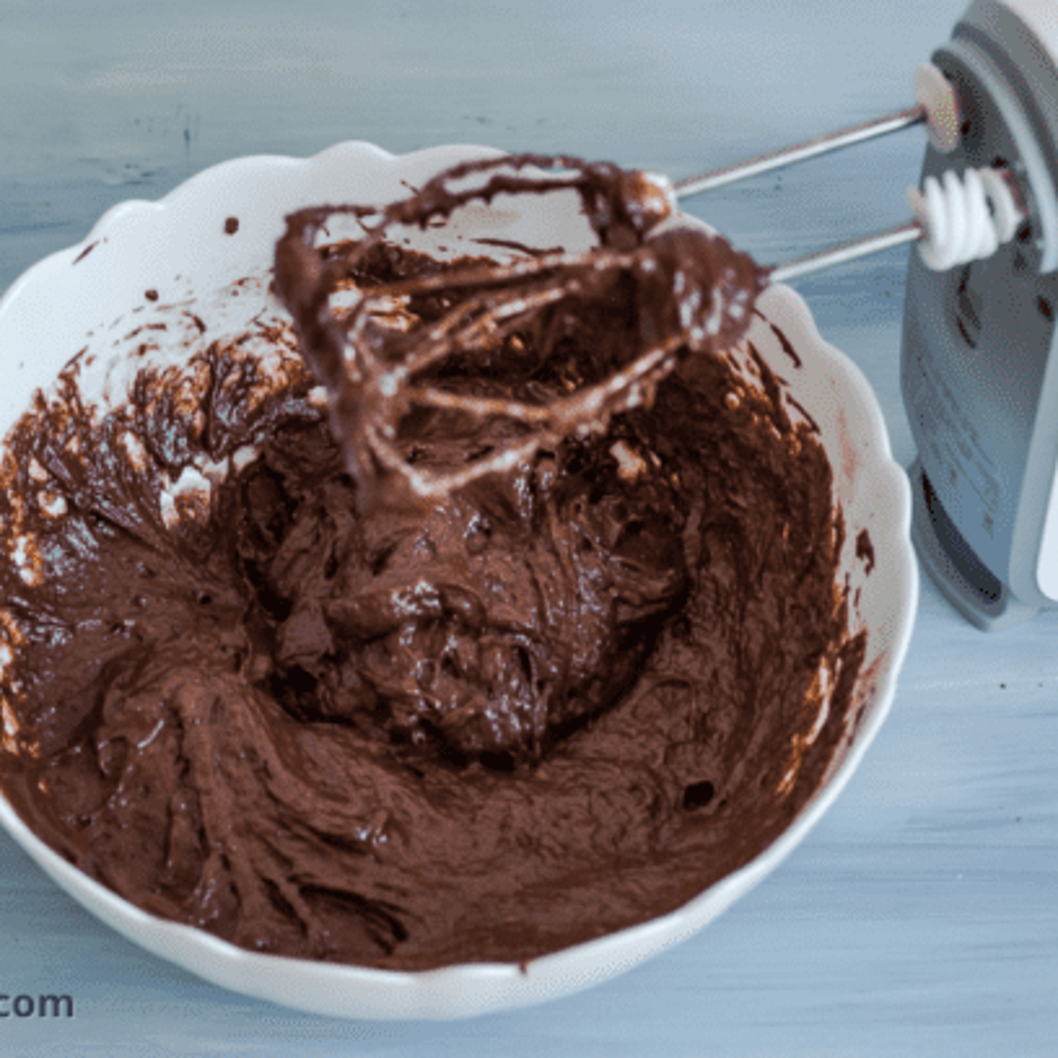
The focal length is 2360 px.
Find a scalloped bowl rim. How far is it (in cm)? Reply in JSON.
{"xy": [338, 976], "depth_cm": 49.4}
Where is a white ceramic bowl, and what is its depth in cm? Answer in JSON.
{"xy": [206, 268], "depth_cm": 61.8}
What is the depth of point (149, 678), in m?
0.592
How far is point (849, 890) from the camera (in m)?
0.597
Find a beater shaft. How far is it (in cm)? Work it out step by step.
Pixel: (802, 151)
Opposite edges: (675, 193), (927, 110)
Apparent size = √((927 − 675)² + (193 − 110)²) = 265 px
Actual size ≈ 6.1 cm
Distance = focal length × actual size ÷ apparent size = 2360 × 6.1 ÷ 265 = 54.3 cm
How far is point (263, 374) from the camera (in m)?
0.648
